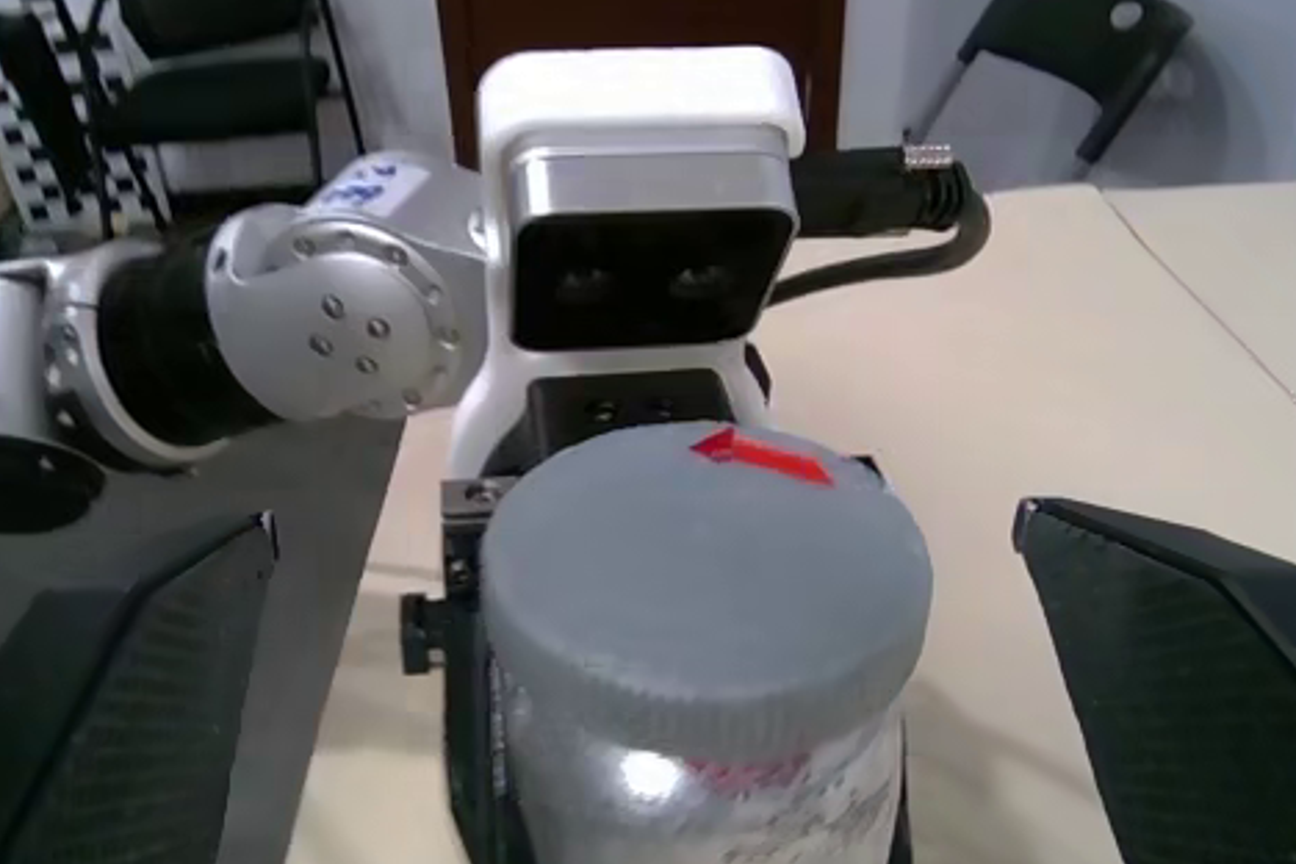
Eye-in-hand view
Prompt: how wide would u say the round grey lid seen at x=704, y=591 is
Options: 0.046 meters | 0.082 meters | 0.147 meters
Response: 0.046 meters

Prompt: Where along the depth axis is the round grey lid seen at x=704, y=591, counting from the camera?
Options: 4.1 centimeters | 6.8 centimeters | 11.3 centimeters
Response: 11.3 centimeters

